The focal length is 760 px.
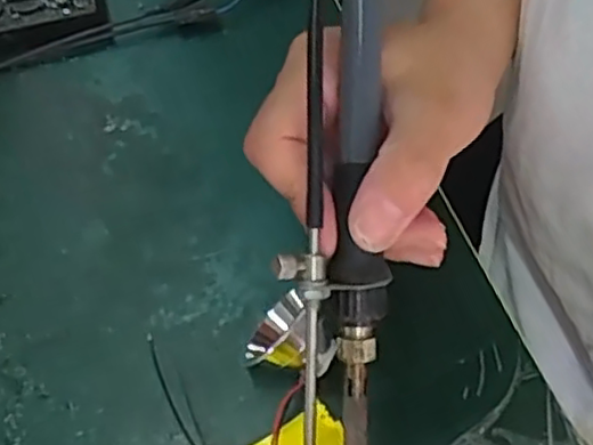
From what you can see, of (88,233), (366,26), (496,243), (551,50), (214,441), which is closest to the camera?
(366,26)

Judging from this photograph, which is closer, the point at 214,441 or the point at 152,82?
the point at 214,441

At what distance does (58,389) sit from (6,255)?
0.211 ft

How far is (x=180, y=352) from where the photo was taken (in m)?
0.321

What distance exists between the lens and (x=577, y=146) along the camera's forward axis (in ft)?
0.875

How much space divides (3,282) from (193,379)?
0.303ft

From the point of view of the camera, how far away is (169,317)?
12.92 inches

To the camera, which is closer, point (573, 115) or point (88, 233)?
point (573, 115)

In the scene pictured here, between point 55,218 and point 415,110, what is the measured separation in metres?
0.178

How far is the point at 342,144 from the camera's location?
247 millimetres

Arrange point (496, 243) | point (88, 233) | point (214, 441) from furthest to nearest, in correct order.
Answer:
point (496, 243) → point (88, 233) → point (214, 441)

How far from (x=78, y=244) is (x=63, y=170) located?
0.038 metres

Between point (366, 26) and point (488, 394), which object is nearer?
point (366, 26)

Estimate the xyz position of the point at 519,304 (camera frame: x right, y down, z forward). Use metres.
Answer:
(0.117, 0.042, 0.393)

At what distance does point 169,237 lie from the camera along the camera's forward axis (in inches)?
13.46

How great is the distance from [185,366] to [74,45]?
0.167m

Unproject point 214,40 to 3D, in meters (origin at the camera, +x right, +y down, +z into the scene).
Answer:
(-0.041, -0.092, 0.381)

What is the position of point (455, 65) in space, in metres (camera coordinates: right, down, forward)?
(0.057, -0.056, 0.265)

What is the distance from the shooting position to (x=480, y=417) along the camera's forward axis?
307mm

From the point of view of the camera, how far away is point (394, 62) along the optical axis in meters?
0.255

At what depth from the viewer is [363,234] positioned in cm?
23.5

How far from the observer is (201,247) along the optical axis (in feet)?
1.118

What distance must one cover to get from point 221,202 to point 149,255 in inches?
1.55
